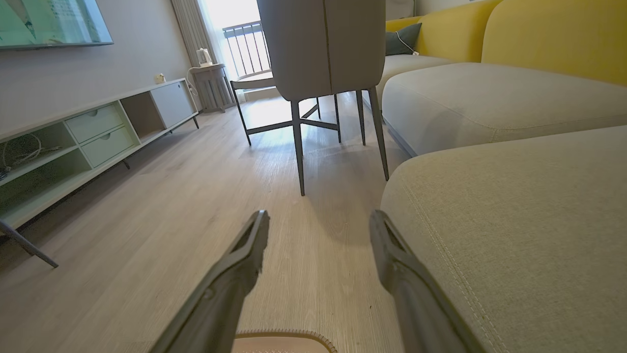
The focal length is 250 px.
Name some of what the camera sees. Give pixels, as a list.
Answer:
- window (223, 11)

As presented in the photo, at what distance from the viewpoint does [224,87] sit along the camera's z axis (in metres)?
3.523

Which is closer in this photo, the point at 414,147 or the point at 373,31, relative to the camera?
the point at 373,31

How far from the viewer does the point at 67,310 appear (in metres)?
0.779

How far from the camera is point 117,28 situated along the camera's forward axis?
2.298 meters

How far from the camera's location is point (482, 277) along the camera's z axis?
255 mm

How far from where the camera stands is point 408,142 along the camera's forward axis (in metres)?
1.133

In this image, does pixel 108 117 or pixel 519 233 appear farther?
pixel 108 117

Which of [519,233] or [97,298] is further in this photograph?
[97,298]

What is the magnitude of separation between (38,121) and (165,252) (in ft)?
3.468

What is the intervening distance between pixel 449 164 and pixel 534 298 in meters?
0.266

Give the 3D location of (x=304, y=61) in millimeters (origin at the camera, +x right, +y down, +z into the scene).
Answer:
(-31, -399, 865)

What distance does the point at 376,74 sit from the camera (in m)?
0.935

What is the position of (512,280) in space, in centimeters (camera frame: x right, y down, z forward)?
(19.5, 10.2, 23.7)

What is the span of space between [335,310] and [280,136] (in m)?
1.527

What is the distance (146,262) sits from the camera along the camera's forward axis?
925mm

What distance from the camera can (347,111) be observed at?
2.210 metres

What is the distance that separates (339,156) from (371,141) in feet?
0.802
